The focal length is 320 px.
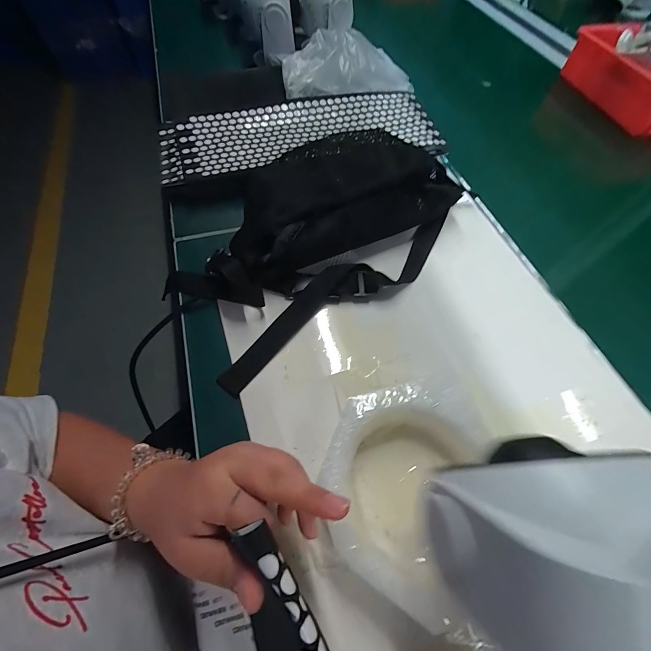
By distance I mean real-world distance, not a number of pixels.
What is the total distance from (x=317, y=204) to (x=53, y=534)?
33.8cm

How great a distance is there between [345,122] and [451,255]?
0.846 ft

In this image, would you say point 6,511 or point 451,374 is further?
point 451,374

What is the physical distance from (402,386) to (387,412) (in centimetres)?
2.5

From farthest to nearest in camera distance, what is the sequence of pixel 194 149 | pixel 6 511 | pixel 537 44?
pixel 537 44 > pixel 194 149 > pixel 6 511

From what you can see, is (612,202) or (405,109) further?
(612,202)

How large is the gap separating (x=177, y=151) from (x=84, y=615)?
462 mm

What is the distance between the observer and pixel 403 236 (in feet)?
1.247

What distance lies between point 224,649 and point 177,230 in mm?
372

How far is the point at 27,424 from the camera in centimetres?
25.1

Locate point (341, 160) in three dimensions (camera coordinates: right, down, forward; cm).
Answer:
(1.9, -19.0, 36.8)

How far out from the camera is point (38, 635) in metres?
0.163

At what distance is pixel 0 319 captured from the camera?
1.308 m

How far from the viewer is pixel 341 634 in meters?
0.215

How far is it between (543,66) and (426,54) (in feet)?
1.732

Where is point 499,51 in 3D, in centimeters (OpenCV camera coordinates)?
(76.3, -120.3, 140.4)

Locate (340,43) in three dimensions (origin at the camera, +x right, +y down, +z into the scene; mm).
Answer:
(22, -411, 467)

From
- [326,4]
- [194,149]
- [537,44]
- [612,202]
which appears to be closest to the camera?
[194,149]

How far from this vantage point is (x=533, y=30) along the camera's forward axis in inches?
49.32

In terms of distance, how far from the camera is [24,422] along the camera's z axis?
0.821 ft

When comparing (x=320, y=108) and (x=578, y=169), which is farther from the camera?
(x=578, y=169)

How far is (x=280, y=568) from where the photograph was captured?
150mm

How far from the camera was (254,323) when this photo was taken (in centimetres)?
31.9
